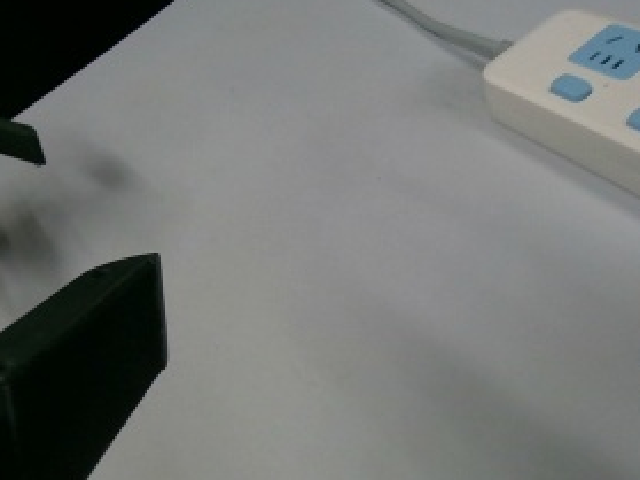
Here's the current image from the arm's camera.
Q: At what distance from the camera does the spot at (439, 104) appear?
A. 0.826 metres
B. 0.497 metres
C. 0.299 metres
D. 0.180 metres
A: C.
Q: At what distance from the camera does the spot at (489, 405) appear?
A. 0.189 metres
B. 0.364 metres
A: A.
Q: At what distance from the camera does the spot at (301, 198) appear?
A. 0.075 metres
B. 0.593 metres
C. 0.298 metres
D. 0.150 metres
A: C.
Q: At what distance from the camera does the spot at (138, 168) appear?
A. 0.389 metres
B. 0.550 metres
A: A.
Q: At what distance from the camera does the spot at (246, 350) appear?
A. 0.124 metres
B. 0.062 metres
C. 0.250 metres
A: C.
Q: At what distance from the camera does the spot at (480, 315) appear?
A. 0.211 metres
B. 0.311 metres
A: A.
